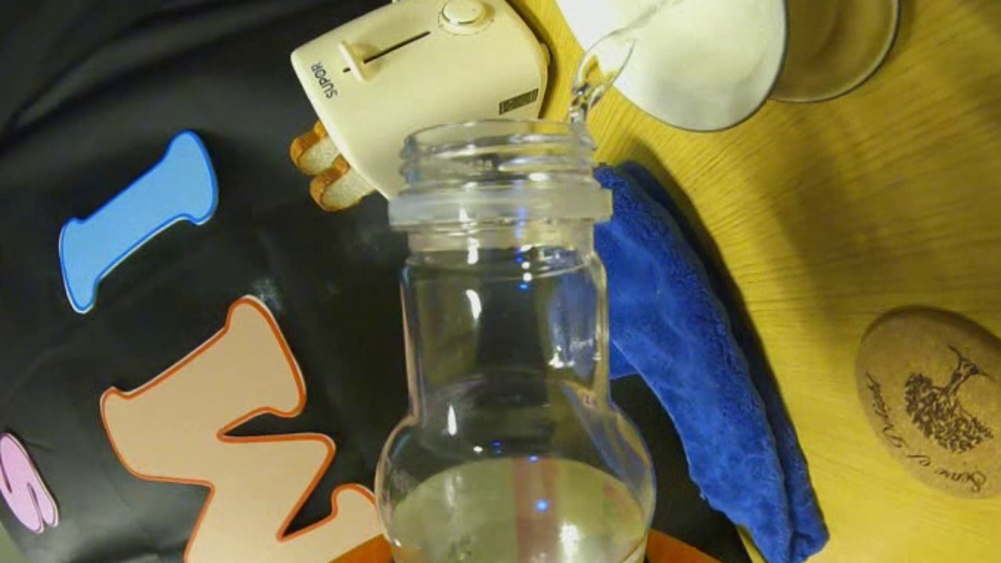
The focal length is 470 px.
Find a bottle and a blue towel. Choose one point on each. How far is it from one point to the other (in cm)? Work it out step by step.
Bottle: pixel (513, 479), depth ~ 8.3 cm
Blue towel: pixel (671, 324), depth ~ 25.3 cm
Difference across the image ~ 8.8 cm
Depth difference = 25.3 - 8.3 = 17.0 cm
Straight-line distance = sqrt(difference across the image**2 + depth difference**2) = sqrt(8.8**2 + 17.0**2) = 19.1 cm
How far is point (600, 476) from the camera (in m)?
0.086
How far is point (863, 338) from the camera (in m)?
0.155
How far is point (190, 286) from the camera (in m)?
0.428
